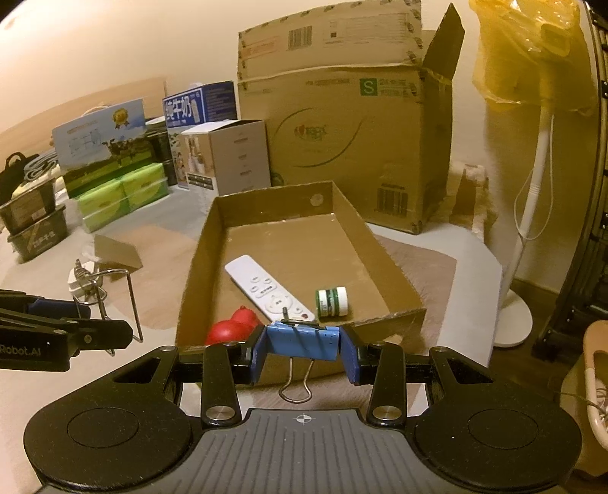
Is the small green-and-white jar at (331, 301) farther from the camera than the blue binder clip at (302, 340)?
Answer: yes
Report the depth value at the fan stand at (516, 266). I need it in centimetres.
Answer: about 73.2 centimetres
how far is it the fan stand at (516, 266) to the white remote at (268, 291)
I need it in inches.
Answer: about 32.9 inches
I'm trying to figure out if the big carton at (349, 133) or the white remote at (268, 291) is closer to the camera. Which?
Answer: the white remote
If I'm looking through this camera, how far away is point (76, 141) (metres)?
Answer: about 0.501 metres
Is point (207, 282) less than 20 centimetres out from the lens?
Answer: no
